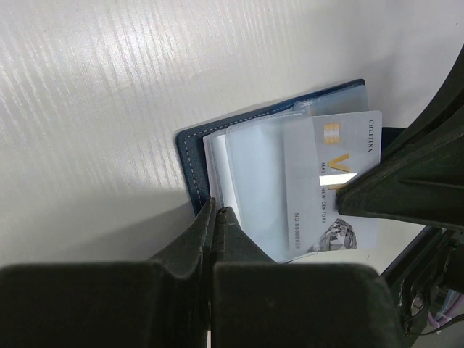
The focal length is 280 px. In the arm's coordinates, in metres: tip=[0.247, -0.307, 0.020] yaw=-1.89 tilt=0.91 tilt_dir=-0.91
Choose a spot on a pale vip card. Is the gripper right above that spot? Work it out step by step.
Pale vip card: pixel (346, 138)
Where the gripper would land: (213, 209)
Offset right in the image ≈ 0.065 m
Offset up in the image ≈ 0.038 m
Image right, in the arm's axes = (cos(yaw), sin(yaw)) = (cos(-1.89), sin(-1.89)) = (-0.314, -0.949)
Image up, in the arm's axes = (-sin(yaw), cos(yaw)) = (0.949, -0.314)
Move = offset right × image right + offset up × image up = 0.065 × (-0.314, -0.949) + 0.038 × (0.949, -0.314) = (0.016, -0.074) m
Target = tip + move = (0.247, -0.307) + (0.016, -0.074) = (0.263, -0.381) m
Length of the move = √(0.016² + (-0.074)²) = 0.076 m
Lined up (within 0.02 m)? 0.076 ≥ 0.02, so no
